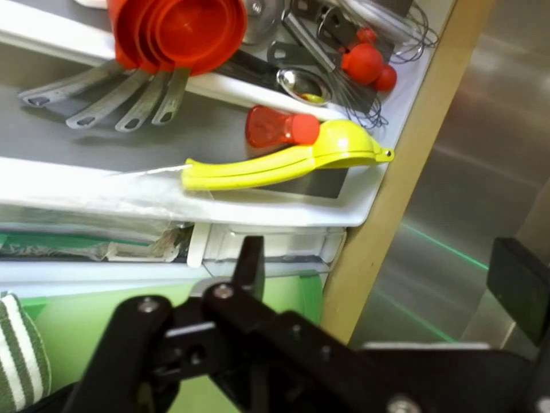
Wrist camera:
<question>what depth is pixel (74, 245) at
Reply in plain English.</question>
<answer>Seen from the camera, pixel (74, 245) lies at a depth of 379 millimeters.</answer>
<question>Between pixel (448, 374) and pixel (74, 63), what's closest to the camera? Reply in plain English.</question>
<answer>The nearer to the camera, of pixel (448, 374) and pixel (74, 63), is pixel (448, 374).</answer>
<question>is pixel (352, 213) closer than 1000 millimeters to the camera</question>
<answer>yep</answer>
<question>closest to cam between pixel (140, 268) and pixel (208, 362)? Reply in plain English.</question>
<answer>In this photo, of pixel (140, 268) and pixel (208, 362), the one closer to the camera is pixel (208, 362).</answer>
